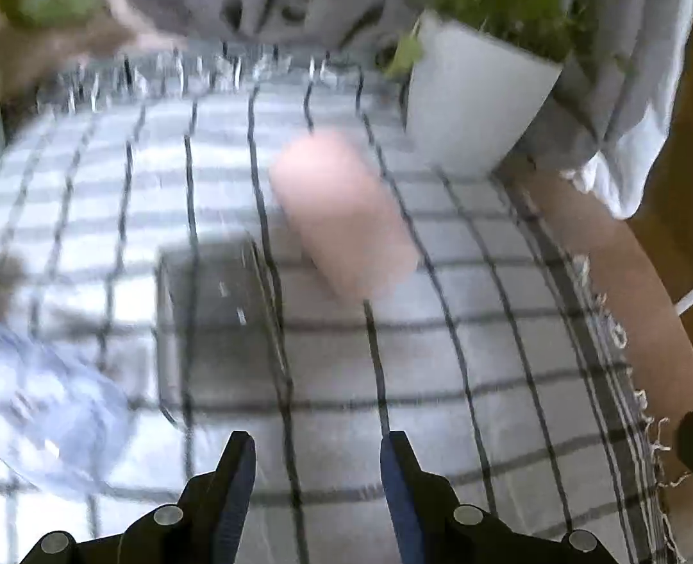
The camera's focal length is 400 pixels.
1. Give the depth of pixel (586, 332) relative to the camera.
About 29.4 cm
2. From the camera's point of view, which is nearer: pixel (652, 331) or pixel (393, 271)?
Pixel (393, 271)
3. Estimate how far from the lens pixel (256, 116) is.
About 39.1 cm
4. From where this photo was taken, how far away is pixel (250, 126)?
About 37.6 cm
